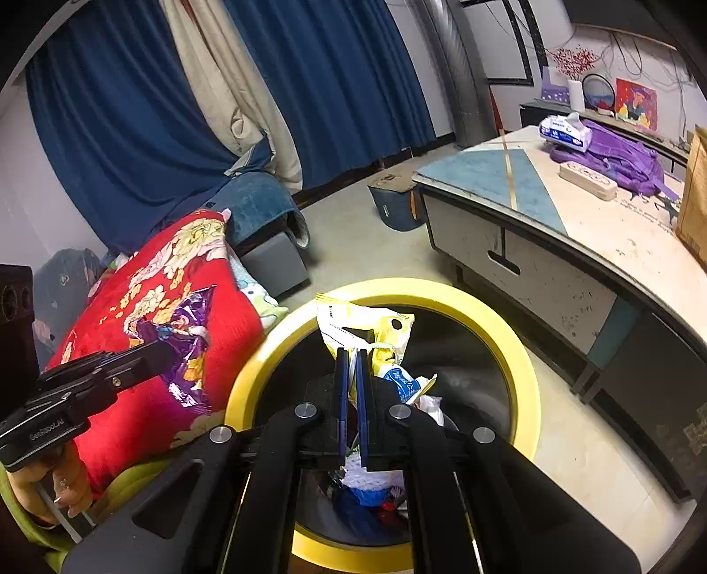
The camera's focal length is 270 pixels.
**Question:** Find the distance between point column 519, row 152 and the camera. Measure in cm. Reply in plain English.
**Answer:** The depth at point column 519, row 152 is 62.0 cm.

**Question:** In this picture, how far from the camera is point column 278, row 201? Measure in cm. Reply in plain English.
**Answer:** From where the picture was taken, point column 278, row 201 is about 100.9 cm away.

**Question:** Estimate, in the real 3D scene, the distance from point column 246, row 173 to point column 508, row 183. Measure in cm. Reply in plain English.
**Answer:** distance from point column 246, row 173 to point column 508, row 183 is roughly 137.5 cm

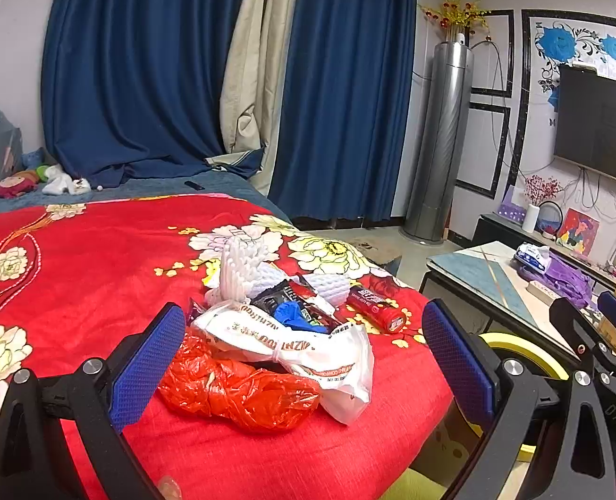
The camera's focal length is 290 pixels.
**Question:** Find the distance between point column 419, row 50 and the camera. Measure in cm. Reply in plain English.
**Answer:** The depth at point column 419, row 50 is 201.1 cm.

**Question:** In this picture, how far from the camera is point column 452, row 235? Measure in cm. Reply in plain English.
**Answer:** From where the picture was taken, point column 452, row 235 is about 251.8 cm away.

**Question:** Estimate, in the real 3D scene, the distance from point column 85, row 183 to point column 403, row 181. Measure in cm. Reply in plain English.
**Answer:** distance from point column 85, row 183 to point column 403, row 181 is roughly 243.1 cm

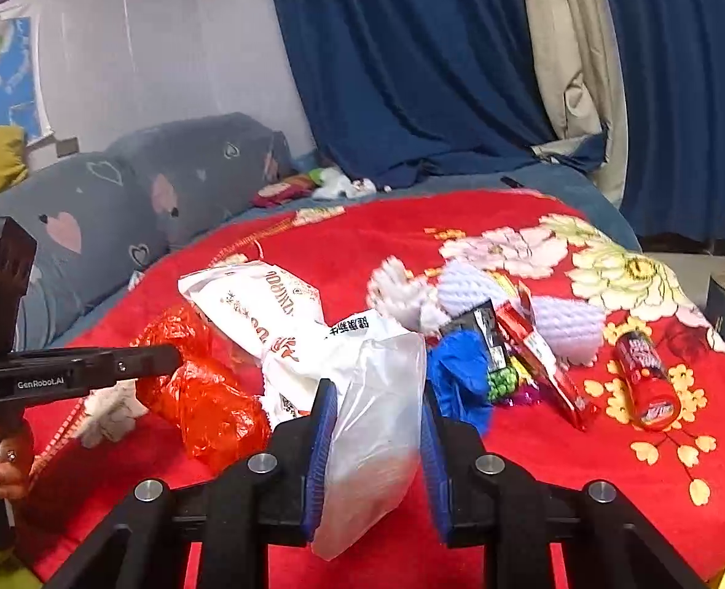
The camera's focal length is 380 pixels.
**Question:** Find the distance between point column 153, row 459 and the camera. Measure in cm. Reply in plain English.
**Answer:** The depth at point column 153, row 459 is 24.7 cm.

**Question:** In this picture, how far from the camera is point column 690, row 212? Measure in cm. Reply in plain English.
**Answer:** From where the picture was taken, point column 690, row 212 is about 131.2 cm away.

**Question:** Estimate, in the real 3D scene, the distance from point column 185, row 18 to point column 153, row 459. Measure in cm. Reply in plain English.
**Answer:** distance from point column 185, row 18 to point column 153, row 459 is roughly 238.1 cm

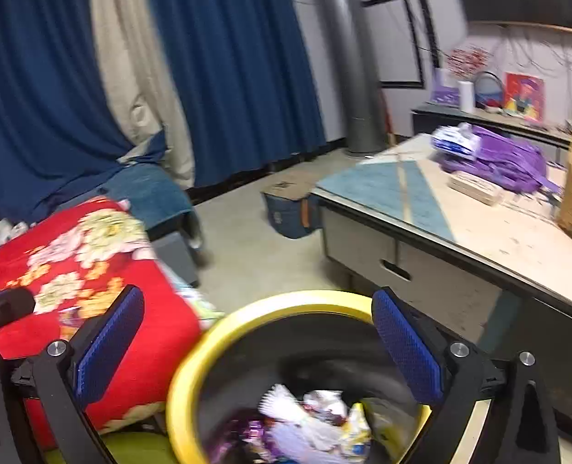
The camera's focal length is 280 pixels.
**Question:** Find the distance between point column 182, row 86 and the camera. Measure in cm. Reply in plain English.
**Answer:** The depth at point column 182, row 86 is 161.9 cm.

**Question:** In this picture, how far from the camera is point column 324, row 167? Measure in cm. Reply in plain English.
**Answer:** From where the picture was taken, point column 324, row 167 is about 216.2 cm away.

**Question:** Estimate, in the real 3D scene, the distance from point column 324, row 167 to point column 103, row 267. Measure in cm. Reply in plain English.
**Answer:** distance from point column 324, row 167 to point column 103, row 267 is roughly 197.2 cm

